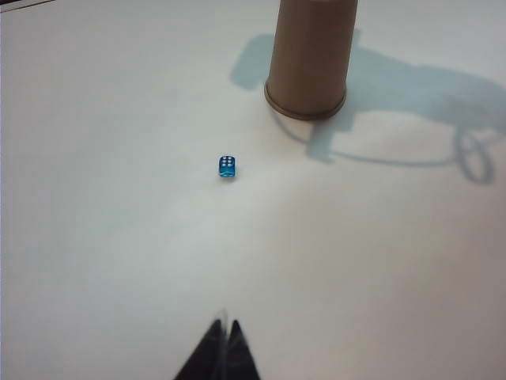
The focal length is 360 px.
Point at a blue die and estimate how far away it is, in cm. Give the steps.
Position in the image: (227, 161)
Endpoints: (227, 156), (227, 176)
Span in pixels = 176 - 156 = 20 px
True span ≈ 1.5 cm
Distance = focal length × true span / span in pixels = 360 × 1.5 / 20 = 27.0 cm
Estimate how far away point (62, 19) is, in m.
0.380
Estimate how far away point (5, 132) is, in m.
0.288
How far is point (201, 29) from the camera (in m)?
0.374
